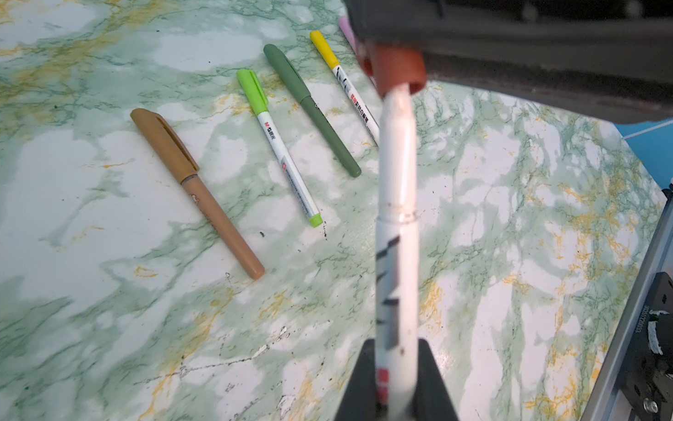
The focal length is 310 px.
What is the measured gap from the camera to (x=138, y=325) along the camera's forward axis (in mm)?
216

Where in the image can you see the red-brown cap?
[399, 69]

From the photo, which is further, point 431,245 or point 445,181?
point 445,181

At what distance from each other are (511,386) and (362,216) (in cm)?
19.5

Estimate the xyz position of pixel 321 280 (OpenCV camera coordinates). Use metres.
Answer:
(-0.008, 0.049, 0.250)

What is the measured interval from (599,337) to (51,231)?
48.4cm

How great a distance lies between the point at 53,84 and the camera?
0.789 ft

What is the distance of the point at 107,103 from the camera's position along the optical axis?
246 mm

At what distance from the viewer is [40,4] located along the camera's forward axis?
0.25 meters

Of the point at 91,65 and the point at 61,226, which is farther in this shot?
the point at 91,65

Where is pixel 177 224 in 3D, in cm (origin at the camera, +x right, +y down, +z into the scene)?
(-10.4, 0.7, 23.7)

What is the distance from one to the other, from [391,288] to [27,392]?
0.22 meters

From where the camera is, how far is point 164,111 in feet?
0.84

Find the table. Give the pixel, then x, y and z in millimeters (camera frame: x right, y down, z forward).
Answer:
(78, 304), at (-142, 47, 213)

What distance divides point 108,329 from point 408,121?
0.720ft

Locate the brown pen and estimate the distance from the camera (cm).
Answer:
(194, 190), 23.5 cm

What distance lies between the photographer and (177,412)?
0.688 ft

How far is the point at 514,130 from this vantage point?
36.7 cm

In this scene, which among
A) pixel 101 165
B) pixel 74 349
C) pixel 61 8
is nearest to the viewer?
pixel 74 349

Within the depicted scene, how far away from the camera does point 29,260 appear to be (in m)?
0.21
